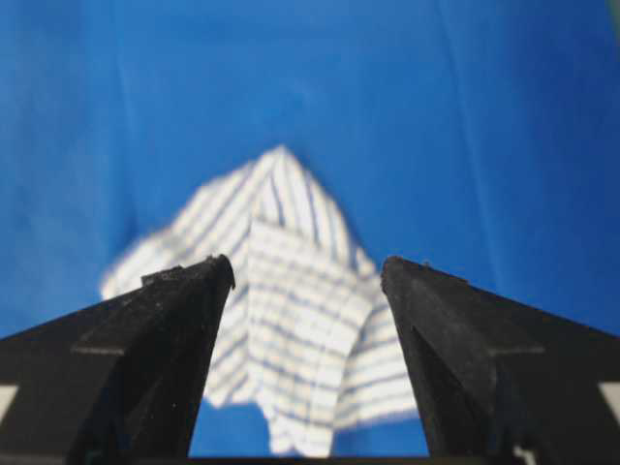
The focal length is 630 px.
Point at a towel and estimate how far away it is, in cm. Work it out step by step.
Location: (299, 299)
Edge pixels: (183, 209), (371, 424)
Size in pixels = √((371 - 183)² + (424 - 209)²) = 286 px
Physical size ≈ 21.5 cm
Distance = focal length × physical size / size in pixels = 630 × 21.5 / 286 = 47.4 cm
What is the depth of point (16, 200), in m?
0.48
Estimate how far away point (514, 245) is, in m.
0.50
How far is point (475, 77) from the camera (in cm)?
53.4
